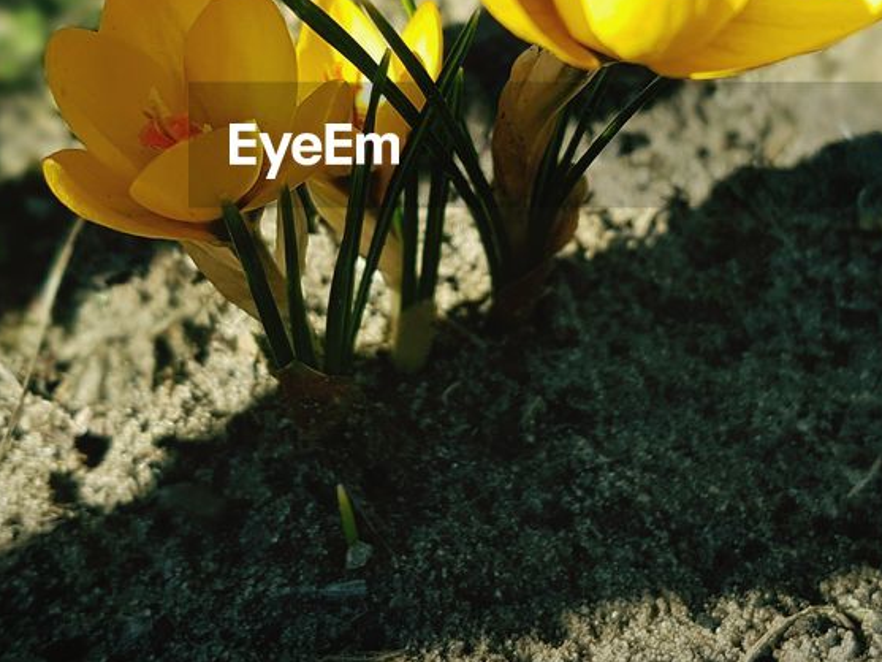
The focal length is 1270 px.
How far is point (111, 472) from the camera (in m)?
0.163
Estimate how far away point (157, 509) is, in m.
0.160
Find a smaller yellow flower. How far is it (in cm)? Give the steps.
Location: (176, 105)
Opposite edges: (67, 206), (277, 11)
Size in pixels = sqrt((277 - 67)**2 + (206 - 11)**2) = 287 px
Physical size ~ 2.8 cm
Depth = focal length * physical size / size in pixels = 1270 * 2.8 / 287 = 12.4 cm
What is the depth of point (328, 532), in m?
0.158
